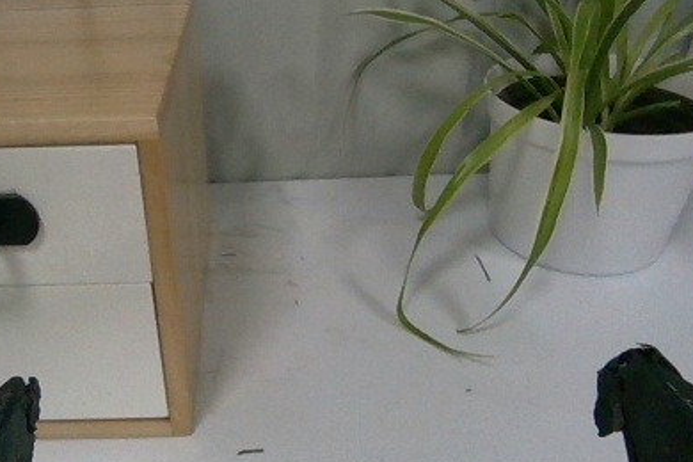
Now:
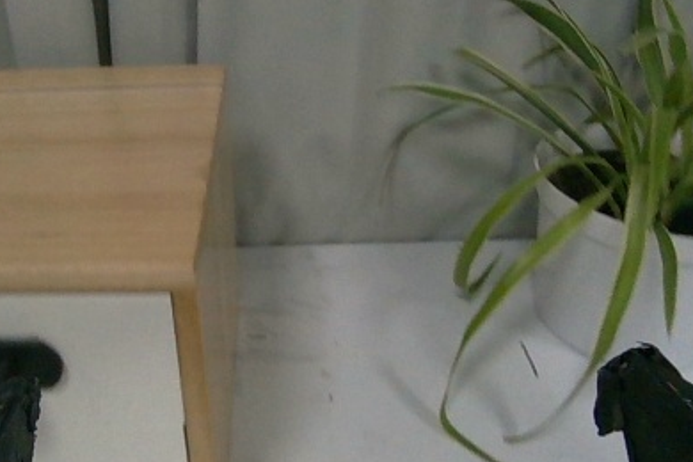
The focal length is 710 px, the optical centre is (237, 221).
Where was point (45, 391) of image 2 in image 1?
[23, 249]
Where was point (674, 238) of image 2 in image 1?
[606, 136]
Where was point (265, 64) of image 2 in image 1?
out of view
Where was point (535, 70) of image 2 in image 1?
[485, 1]
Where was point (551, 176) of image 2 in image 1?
[499, 93]
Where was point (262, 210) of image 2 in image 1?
[232, 145]
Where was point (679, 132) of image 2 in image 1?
[614, 45]
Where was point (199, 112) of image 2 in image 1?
[167, 22]
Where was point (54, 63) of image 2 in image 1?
out of view
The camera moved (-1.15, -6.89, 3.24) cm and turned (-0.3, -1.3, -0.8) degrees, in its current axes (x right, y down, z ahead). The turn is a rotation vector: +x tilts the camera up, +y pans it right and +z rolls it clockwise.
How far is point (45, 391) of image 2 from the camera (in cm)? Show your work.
In image 1: (23, 249)
Lens distortion: small
Without the rotation = (23, 249) rotated by (0.3, 1.3, 0.8) degrees = (40, 242)
Shift in y = 242 − 391 = -149 px
Pixels from centre = 242 − 221 = 21 px
Depth = (focal length × move down − pixels from centre × move ahead) ÷ shift = (710 × (-6.89) − 21 × 3.24) ÷ (-149) = (-4891.9 − 68.04) ÷ (-149) = -4959.94 ÷ (-149) = 33.3 cm
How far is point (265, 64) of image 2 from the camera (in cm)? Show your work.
In image 1: out of view, so can't triangulate
Depth by eye ≈ 57.3 cm
